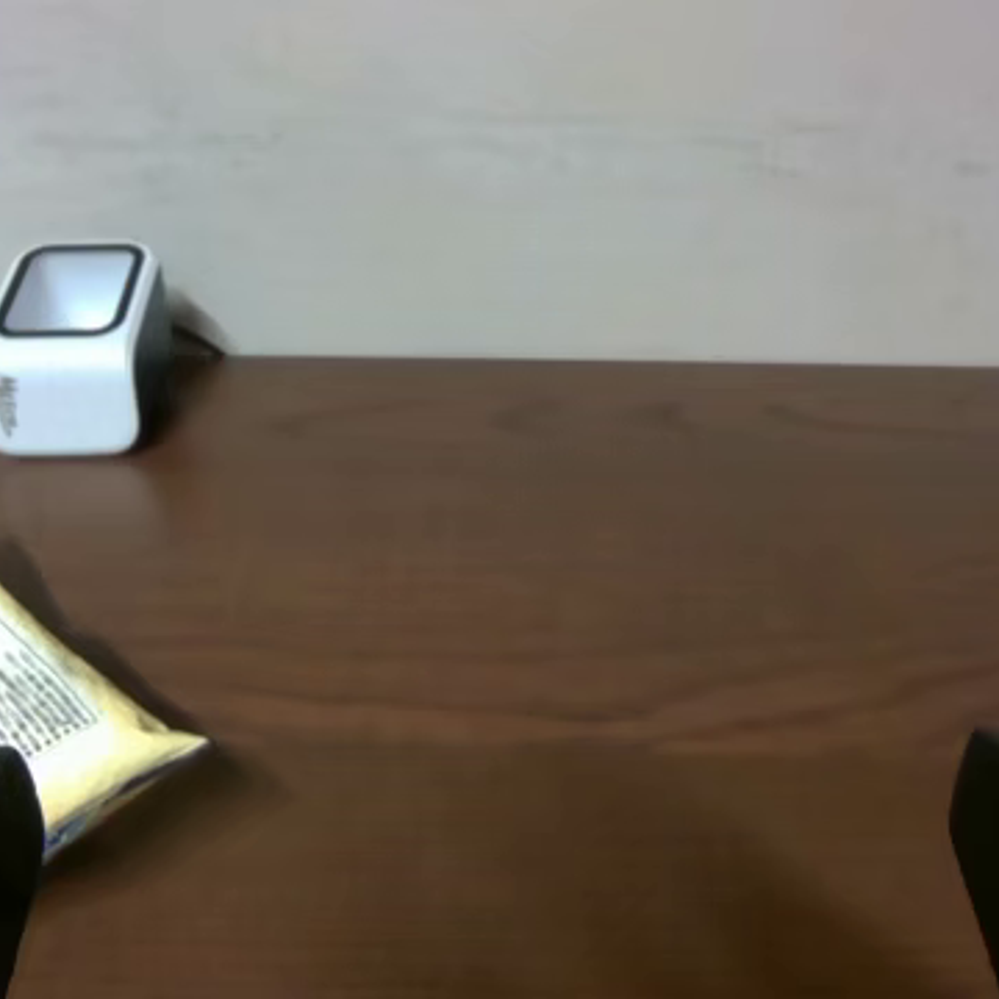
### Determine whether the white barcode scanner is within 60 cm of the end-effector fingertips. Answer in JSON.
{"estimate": true}

